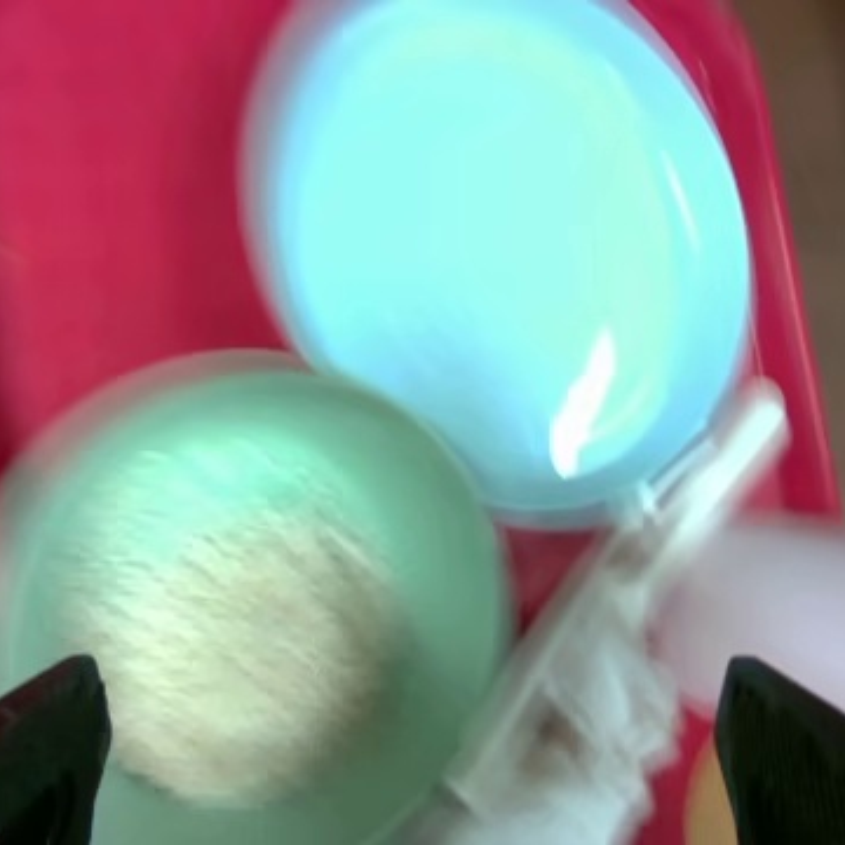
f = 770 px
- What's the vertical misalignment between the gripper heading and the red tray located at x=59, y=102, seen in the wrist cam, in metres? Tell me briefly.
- 0.060 meters up relative to the gripper axis.
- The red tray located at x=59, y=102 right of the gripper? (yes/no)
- No.
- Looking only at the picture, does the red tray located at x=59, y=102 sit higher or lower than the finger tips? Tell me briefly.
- The red tray located at x=59, y=102 is higher in the picture.
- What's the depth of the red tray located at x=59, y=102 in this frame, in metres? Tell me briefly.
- Somewhere near 0.206 meters.
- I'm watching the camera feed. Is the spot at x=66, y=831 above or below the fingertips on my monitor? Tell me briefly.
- In the photo, the spot at x=66, y=831 is below the fingertips.
